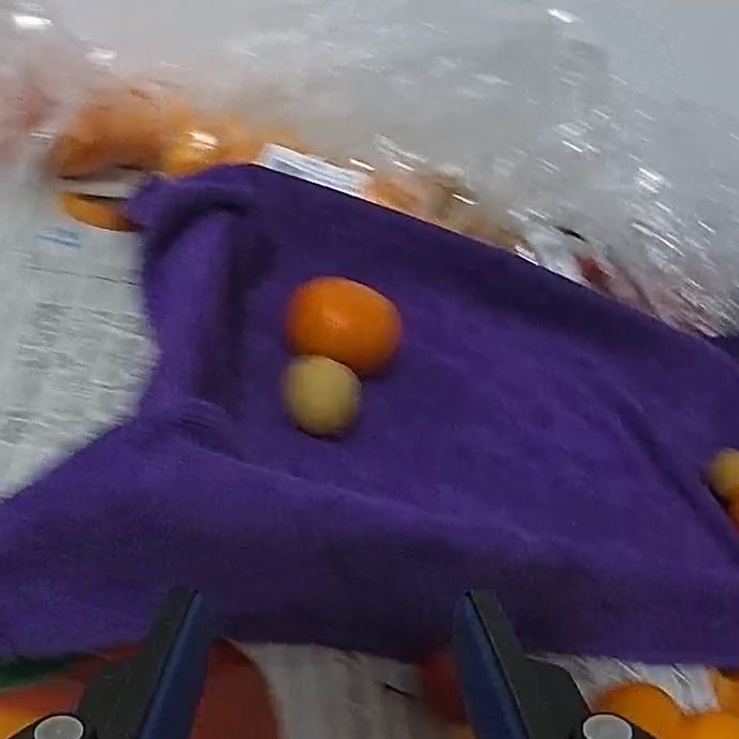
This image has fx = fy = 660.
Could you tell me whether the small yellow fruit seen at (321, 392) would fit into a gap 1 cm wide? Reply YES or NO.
NO.

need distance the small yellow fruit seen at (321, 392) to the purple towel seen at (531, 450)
10.1 cm.

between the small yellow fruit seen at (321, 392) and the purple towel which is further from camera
The purple towel.

